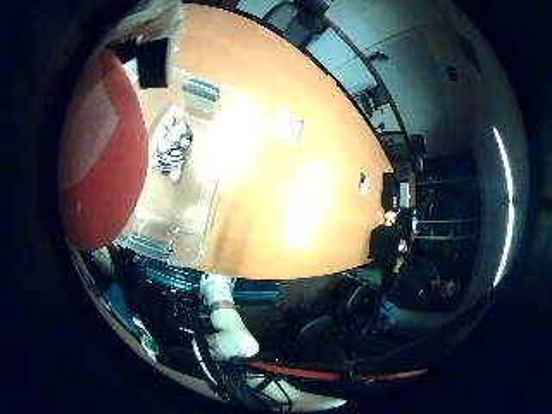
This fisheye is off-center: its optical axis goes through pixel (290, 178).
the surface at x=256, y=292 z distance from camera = 0.46 m
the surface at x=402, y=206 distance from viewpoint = 1.33 m
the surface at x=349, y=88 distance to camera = 2.31 m
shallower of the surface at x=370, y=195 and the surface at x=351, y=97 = the surface at x=370, y=195
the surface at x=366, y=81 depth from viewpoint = 1.99 m
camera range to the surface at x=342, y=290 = 1.89 m
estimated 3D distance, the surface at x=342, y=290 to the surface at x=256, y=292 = 2.50 m
